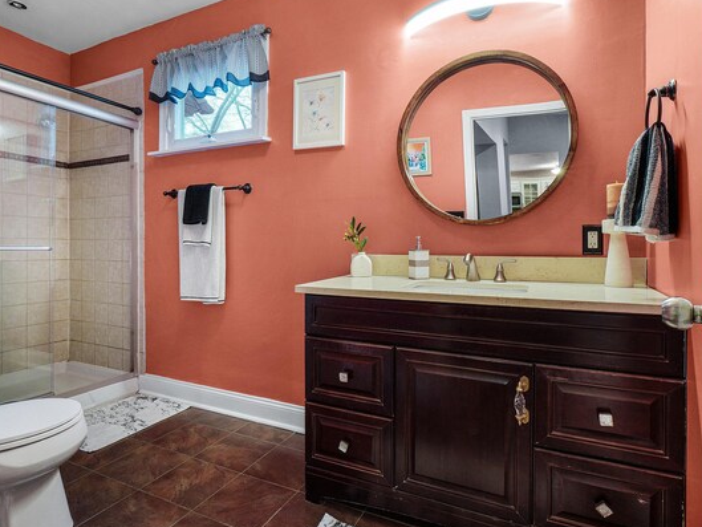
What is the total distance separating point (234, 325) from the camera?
2540 mm

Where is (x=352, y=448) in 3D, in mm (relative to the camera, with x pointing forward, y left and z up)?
(1600, -3, -722)

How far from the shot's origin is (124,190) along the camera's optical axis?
2924mm

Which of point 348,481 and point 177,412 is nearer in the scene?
point 348,481

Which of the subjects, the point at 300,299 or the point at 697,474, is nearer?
the point at 697,474

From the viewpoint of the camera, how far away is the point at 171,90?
2610 mm

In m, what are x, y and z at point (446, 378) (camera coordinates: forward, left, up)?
(1.44, -0.33, -0.40)

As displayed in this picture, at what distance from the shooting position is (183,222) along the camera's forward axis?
8.23 ft

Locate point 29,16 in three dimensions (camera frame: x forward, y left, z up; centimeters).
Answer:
(262, 212, 162)

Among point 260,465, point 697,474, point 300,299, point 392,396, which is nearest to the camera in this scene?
point 697,474

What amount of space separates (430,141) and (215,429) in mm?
1968

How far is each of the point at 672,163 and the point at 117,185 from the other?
10.4 feet

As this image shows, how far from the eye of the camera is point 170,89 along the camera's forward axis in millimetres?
2623

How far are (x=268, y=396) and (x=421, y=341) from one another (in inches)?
52.1

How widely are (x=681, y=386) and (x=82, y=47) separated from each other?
158 inches

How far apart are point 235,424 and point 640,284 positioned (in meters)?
2.16

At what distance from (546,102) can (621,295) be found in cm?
91

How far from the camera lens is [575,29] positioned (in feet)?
5.77

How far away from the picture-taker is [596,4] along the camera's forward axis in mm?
1726

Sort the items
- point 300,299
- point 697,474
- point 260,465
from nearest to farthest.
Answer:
point 697,474 < point 260,465 < point 300,299

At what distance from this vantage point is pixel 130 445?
2114 millimetres

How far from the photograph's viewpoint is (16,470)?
128cm

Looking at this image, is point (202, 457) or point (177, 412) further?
point (177, 412)
